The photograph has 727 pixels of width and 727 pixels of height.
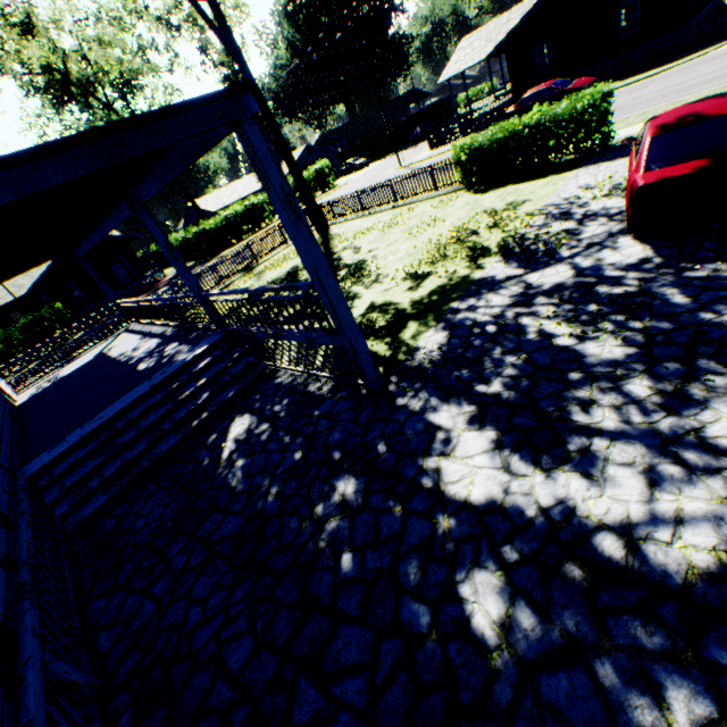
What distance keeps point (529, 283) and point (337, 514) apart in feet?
18.3

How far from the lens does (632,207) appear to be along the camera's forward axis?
616 centimetres

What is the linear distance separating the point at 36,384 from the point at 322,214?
50.9 ft

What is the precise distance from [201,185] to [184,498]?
284ft

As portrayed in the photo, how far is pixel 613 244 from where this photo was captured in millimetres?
6953

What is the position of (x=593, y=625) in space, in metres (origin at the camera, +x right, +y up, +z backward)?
(1.71, -1.94, -2.70)

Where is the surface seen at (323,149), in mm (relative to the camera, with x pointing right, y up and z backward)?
(-6056, 32159, -54594)

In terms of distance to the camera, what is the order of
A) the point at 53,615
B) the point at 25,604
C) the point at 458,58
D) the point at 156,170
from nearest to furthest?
the point at 25,604 → the point at 53,615 → the point at 156,170 → the point at 458,58

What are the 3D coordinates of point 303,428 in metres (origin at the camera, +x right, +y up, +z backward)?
(-1.02, -1.12, -6.22)

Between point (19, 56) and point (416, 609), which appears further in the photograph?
point (19, 56)

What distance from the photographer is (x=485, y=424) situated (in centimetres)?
467

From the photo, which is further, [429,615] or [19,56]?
[19,56]

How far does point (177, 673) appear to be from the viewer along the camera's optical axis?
12.1ft

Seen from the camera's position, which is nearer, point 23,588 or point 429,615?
point 429,615

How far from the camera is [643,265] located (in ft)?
19.8

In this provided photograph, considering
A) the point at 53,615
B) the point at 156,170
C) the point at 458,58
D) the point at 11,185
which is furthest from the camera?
the point at 458,58

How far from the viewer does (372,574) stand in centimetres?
369

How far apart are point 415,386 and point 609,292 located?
3.46m

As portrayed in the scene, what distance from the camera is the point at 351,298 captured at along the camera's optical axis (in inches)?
413

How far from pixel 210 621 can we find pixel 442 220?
506 inches

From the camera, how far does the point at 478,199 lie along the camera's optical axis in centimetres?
1349

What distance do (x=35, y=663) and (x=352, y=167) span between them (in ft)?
182

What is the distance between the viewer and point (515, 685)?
8.56 ft
